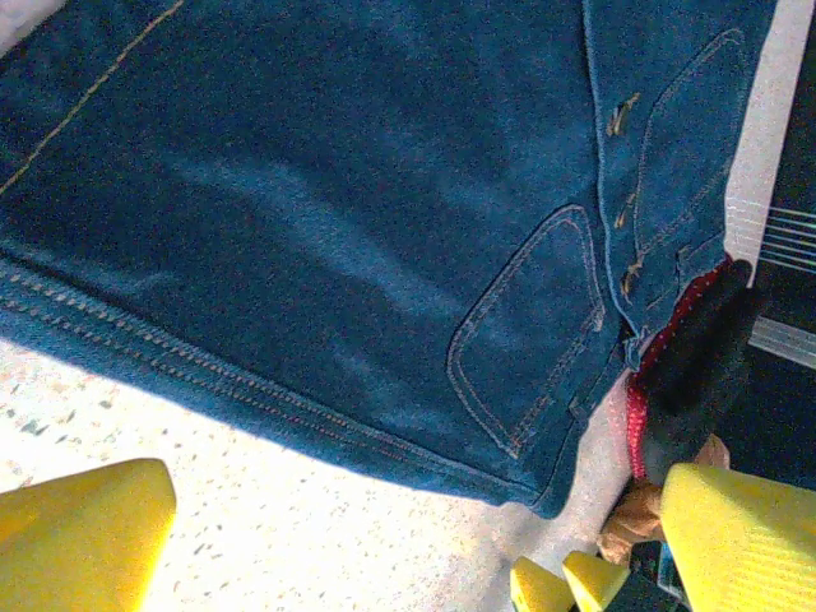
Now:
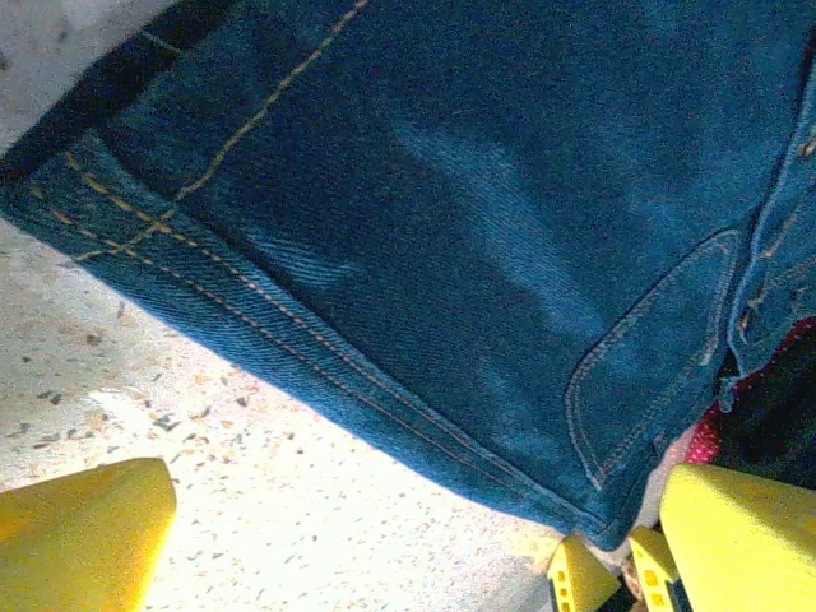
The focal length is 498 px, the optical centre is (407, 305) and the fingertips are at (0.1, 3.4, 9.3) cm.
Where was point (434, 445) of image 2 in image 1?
[307, 426]
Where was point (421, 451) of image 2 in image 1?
[295, 433]
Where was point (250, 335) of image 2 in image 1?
[75, 340]
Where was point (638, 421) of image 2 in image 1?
[541, 390]
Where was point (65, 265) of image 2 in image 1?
out of view
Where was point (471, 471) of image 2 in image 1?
[358, 448]
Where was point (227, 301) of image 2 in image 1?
[40, 313]
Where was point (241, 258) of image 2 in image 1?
[38, 276]
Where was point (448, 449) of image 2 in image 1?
[325, 429]
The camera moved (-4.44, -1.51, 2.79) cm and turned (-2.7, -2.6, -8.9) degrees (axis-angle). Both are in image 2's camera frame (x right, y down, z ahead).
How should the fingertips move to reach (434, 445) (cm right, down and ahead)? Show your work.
In image 1: (307, 426)
Lens distortion: small
With the camera's turn undone = (307, 426) rotated by (2.7, 2.6, 8.9) degrees = (316, 386)
Shift in x = 316 - 434 = -118 px
Pixels from centre = 316 - 407 = -91 px
Depth = (focal length · move right - pixels from centre · move ahead) / shift = (498 · (-4.44) - (-91) · 2.79) / (-118) = (-2211.12 - (-253.89)) / (-118) = -1957.23 / (-118) = 16.6 cm
Right of the camera = (x - centre x) · depth / focal length = (434 - 407) · 16.6 / 498 = 0.9 cm
Down from the camera = (y - centre y) · depth / focal length = (445 - 305) · 16.6 / 498 = 4.7 cm
From the fingertips = (right, down, depth) - fingertips = (0.9, 4.7, 16.6) - (0.1, 3.4, 9.3) = (0.8, 1.3, 7.3) cm
If I closed now, would that point be between the fingertips? no
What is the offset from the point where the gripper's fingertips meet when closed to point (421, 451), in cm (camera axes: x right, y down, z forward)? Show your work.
In image 1: (295, 433)
Lens distortion: small
With the camera's turn undone = (295, 433) rotated by (2.7, 2.6, 8.9) degrees = (303, 391)
Shift in x = 303 - 421 = -118 px
Pixels from centre = 303 - 407 = -104 px
Depth = (focal length · move right - pixels from centre · move ahead) / shift = (498 · (-4.44) - (-104) · 2.79) / (-118) = (-2211.12 - (-290.16)) / (-118) = -1920.96 / (-118) = 16.3 cm
Right of the camera = (x - centre x) · depth / focal length = (421 - 407) · 16.3 / 498 = 0.5 cm
Down from the camera = (y - centre y) · depth / focal length = (451 - 305) · 16.3 / 498 = 4.8 cm
From the fingertips = (right, down, depth) - fingertips = (0.5, 4.8, 16.3) - (0.1, 3.4, 9.3) = (0.4, 1.4, 7.0) cm
If I closed now, would that point be between the fingertips? no
